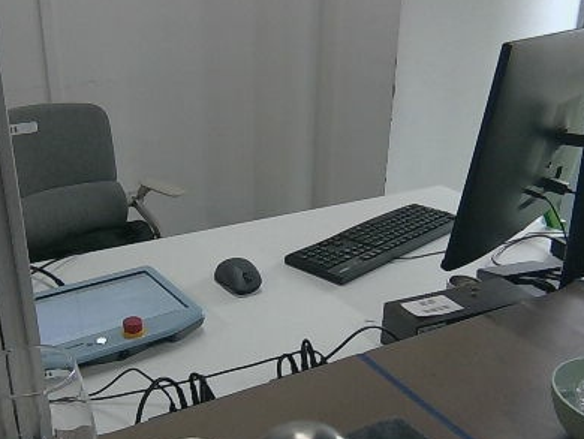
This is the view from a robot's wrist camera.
pixel <446, 378> camera distance (m):
0.80
pixel <205, 282> depth estimate (m):
1.25
pixel <373, 333> depth (m):
1.09
measured depth of pixel <499, 204> (m):
1.02
depth at pixel <484, 277> (m):
1.22
